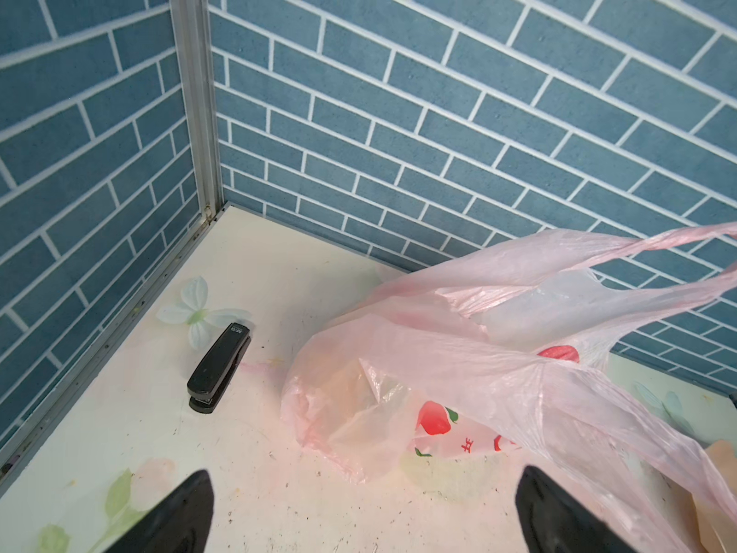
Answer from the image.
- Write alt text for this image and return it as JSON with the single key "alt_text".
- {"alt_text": "A black stapler beside a pink plastic bag on a white floral surface, with blue brick-patterned walls behind"}
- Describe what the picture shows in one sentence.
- A black stapler and a translucent pink plastic bag sit on a white surface with floral decorations, in front of blue brick-patterned walls, with two dark gripper fingers at the bottom edge.
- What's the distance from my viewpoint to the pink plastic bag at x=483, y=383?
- 197 millimetres
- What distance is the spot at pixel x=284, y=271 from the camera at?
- 526 millimetres
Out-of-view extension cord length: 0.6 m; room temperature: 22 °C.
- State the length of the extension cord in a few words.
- 0.6 m
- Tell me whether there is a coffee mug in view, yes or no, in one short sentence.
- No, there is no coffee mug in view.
